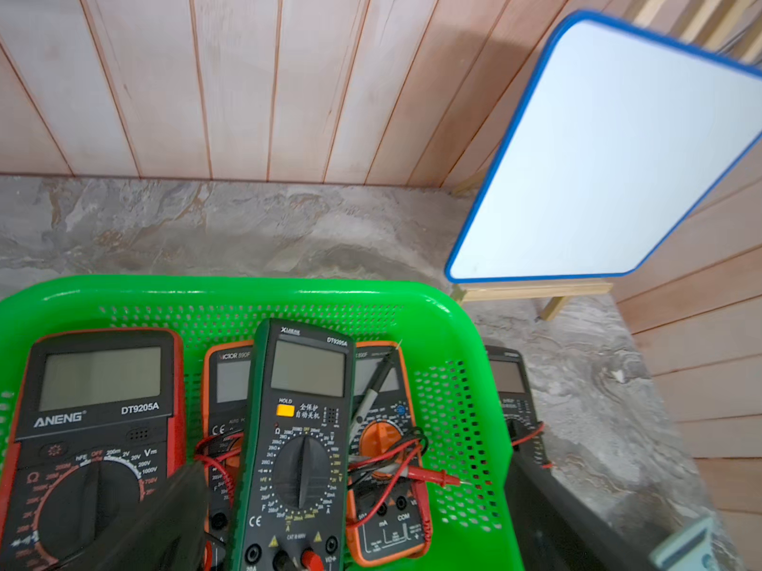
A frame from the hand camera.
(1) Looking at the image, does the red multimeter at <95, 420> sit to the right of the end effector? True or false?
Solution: False.
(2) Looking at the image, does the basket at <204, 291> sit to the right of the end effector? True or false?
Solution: False.
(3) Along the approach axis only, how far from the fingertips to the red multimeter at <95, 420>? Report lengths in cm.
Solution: I'd say 7.8 centimeters.
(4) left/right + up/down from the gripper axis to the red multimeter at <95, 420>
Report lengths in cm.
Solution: Shift 15.8 centimeters to the left and 6.4 centimeters down.
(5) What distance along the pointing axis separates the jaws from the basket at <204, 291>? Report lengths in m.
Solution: Around 0.150 meters to go.
